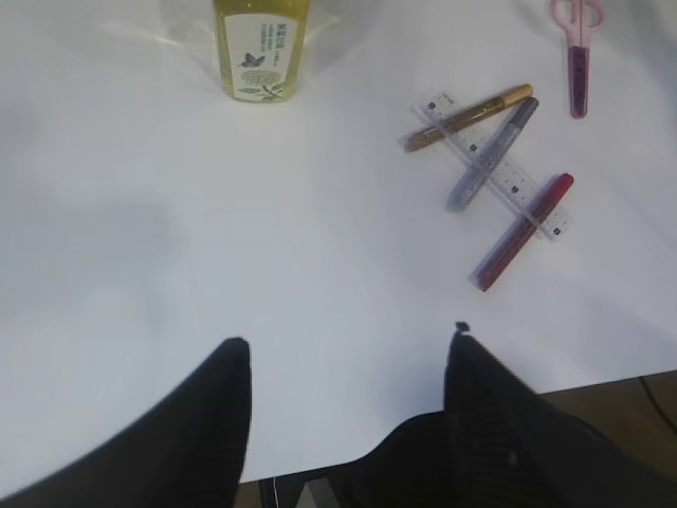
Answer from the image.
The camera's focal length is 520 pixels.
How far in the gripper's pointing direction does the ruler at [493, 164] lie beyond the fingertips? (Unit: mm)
338 millimeters
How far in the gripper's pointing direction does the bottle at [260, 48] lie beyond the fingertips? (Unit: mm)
258 millimeters
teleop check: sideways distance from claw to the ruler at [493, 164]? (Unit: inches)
Right by 5.0 inches
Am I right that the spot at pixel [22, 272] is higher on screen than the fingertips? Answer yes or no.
Yes
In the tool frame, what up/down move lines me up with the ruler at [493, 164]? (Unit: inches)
Down by 1.2 inches
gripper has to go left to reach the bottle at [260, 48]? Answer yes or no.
Yes
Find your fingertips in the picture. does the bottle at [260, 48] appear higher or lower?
Higher
